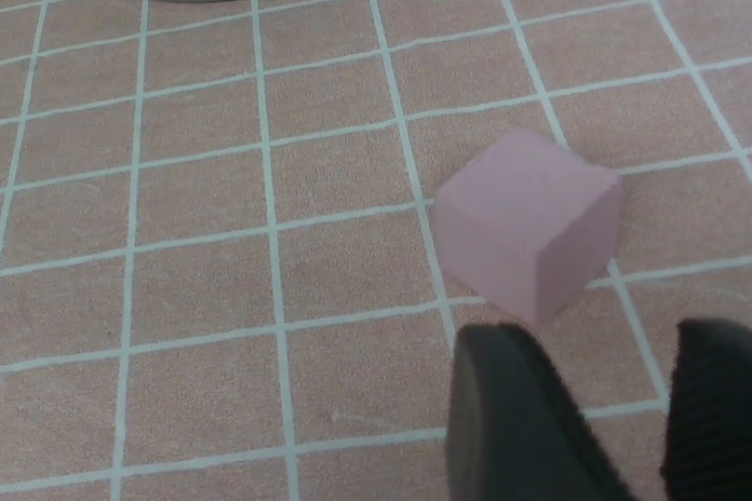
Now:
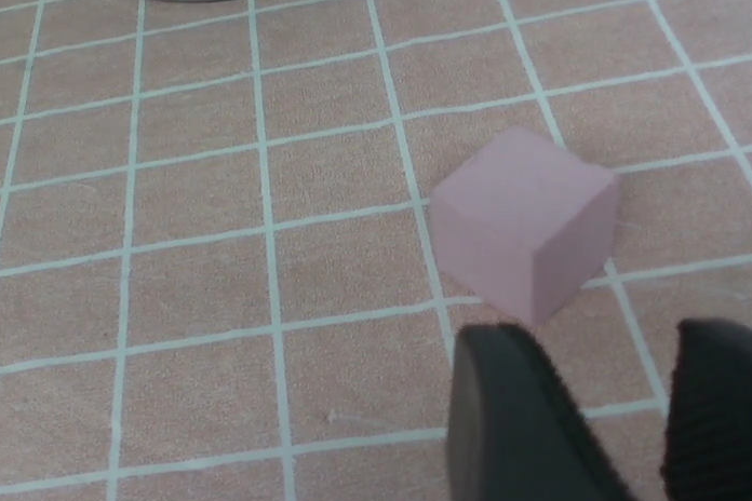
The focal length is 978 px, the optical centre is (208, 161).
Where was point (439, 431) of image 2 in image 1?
[441, 431]
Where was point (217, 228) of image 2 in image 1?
[221, 228]
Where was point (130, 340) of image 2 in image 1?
[133, 339]
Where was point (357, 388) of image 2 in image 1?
[360, 387]
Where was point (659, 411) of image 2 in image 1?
[661, 412]
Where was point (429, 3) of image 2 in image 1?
[432, 4]
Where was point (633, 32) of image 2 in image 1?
[636, 34]
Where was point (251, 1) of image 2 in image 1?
[254, 2]
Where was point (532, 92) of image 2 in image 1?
[535, 93]
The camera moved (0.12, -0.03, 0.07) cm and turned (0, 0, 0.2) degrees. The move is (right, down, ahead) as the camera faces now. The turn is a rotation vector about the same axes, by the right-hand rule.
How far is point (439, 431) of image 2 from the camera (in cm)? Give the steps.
Same point in image 1: (441, 431)
Lens distortion: small
Without the rotation = (441, 431) rotated by (0, 0, -0.2) degrees = (442, 430)
Disparity in x = 442 − 439 = 3 px, too small to triangulate
Depth by eye ≈ 26.0 cm
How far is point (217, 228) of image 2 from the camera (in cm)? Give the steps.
Same point in image 1: (221, 228)
Lens distortion: small
Without the rotation = (221, 228) rotated by (0, 0, -0.2) degrees = (221, 228)
Disparity in x = 221 − 217 = 4 px, too small to triangulate
Depth by eye ≈ 33.0 cm
